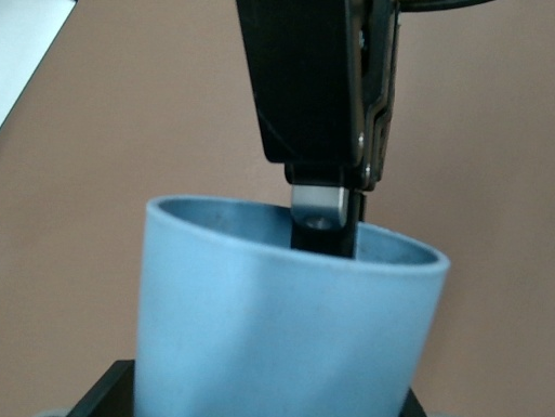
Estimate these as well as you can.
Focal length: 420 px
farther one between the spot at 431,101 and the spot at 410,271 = spot at 431,101
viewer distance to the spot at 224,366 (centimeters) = 9.9
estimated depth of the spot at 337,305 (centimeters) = 9.5
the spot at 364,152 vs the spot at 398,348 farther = spot at 364,152
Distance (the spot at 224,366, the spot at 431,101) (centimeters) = 56.4
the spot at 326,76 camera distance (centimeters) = 12.0
